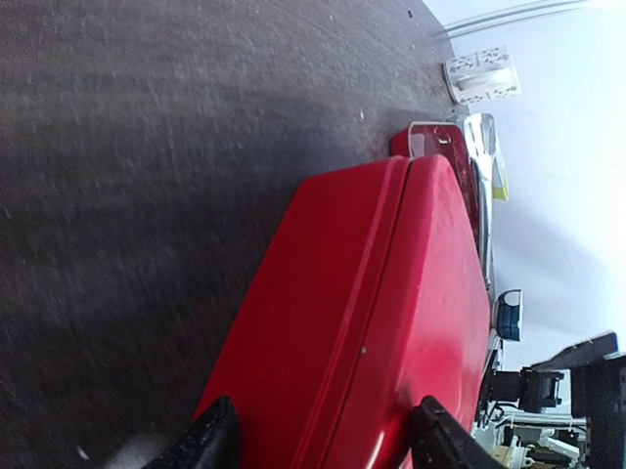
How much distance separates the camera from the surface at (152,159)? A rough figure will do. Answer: The camera is 106 mm from the surface at (152,159).
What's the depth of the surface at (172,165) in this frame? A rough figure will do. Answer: Around 112 mm.
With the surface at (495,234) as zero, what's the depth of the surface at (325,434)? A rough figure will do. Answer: Roughly -620 mm.
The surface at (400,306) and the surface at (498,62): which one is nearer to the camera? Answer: Pretty sure it's the surface at (400,306).
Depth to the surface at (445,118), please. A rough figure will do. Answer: I'd say 432 mm.
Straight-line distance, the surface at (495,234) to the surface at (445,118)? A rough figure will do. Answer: Roughly 385 mm.
